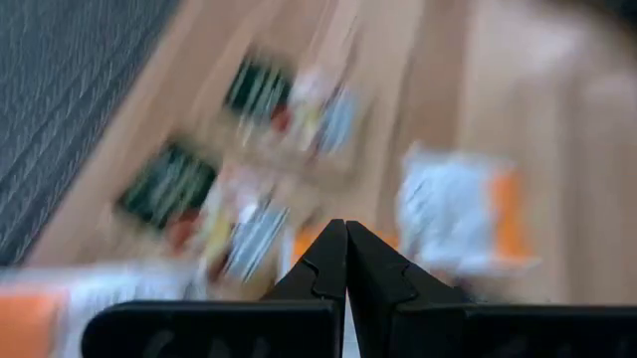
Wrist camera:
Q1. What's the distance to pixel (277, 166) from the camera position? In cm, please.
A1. I'd estimate 15.9 cm.

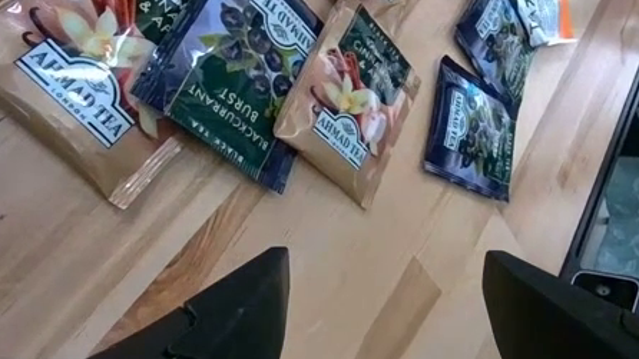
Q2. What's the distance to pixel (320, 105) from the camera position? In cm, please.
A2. I'd estimate 19.5 cm.

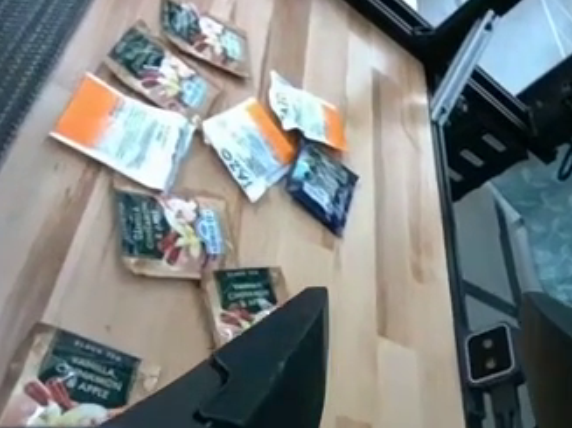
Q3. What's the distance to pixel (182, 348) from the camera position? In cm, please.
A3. I'd estimate 32.6 cm.

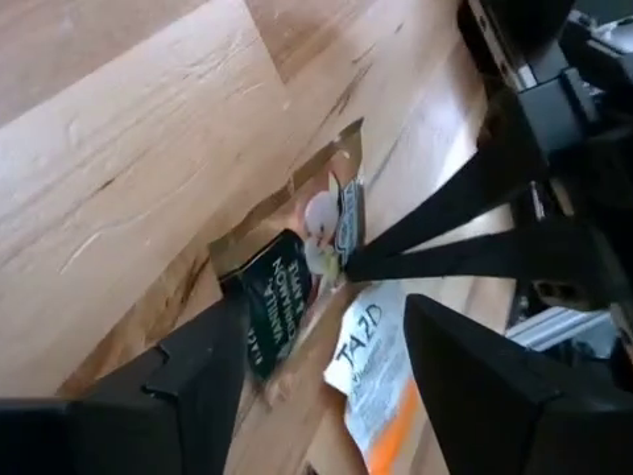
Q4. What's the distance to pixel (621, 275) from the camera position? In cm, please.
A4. I'd estimate 13.1 cm.

